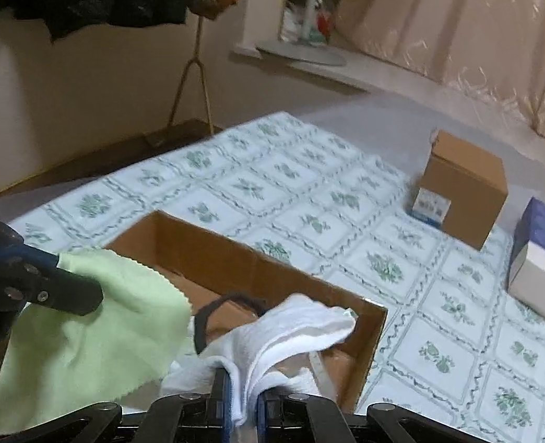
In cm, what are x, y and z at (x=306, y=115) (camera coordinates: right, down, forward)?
(7.3, -22.5, 80.2)

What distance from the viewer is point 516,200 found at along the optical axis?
0.70 metres

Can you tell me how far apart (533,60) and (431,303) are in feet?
6.07

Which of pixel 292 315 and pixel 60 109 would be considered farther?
pixel 60 109

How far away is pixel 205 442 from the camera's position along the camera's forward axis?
0.276 feet

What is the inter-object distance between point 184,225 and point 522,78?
2001 mm

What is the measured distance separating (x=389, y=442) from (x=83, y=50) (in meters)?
1.46

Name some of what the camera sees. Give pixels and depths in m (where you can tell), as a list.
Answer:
- black strap (201, 330)
- white towel (285, 331): 0.130 m

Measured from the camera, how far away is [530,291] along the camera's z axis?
421mm

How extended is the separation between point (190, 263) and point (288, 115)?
501 mm

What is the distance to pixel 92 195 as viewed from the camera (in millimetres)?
445

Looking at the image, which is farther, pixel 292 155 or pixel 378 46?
pixel 378 46

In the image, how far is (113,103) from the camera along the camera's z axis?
1.39 m

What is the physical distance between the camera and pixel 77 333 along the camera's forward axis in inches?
6.95

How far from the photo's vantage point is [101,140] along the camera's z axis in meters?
1.44

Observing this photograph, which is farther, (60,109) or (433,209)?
(60,109)

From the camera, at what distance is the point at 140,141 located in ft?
5.29

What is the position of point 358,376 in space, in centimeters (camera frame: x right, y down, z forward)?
(6.0, 10.3, 24.6)
